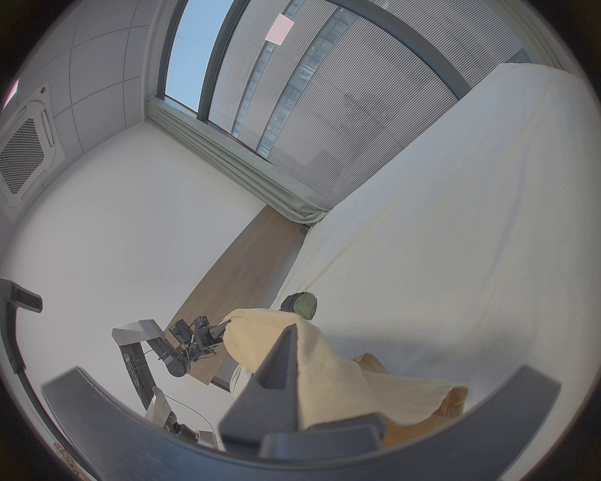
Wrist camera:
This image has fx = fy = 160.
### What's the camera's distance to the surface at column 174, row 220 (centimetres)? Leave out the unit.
105.3

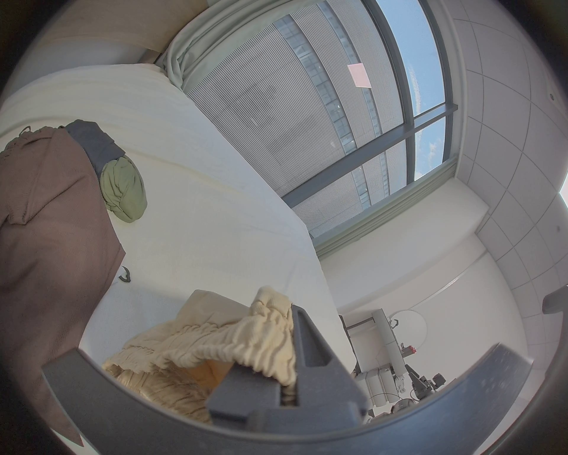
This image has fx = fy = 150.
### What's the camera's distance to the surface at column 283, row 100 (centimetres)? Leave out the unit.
93.3

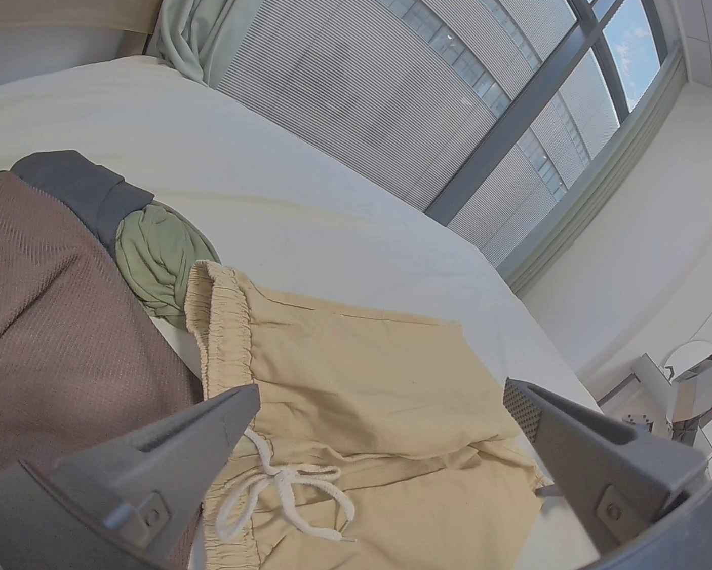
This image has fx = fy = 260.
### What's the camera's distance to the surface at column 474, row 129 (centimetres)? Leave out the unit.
118.5

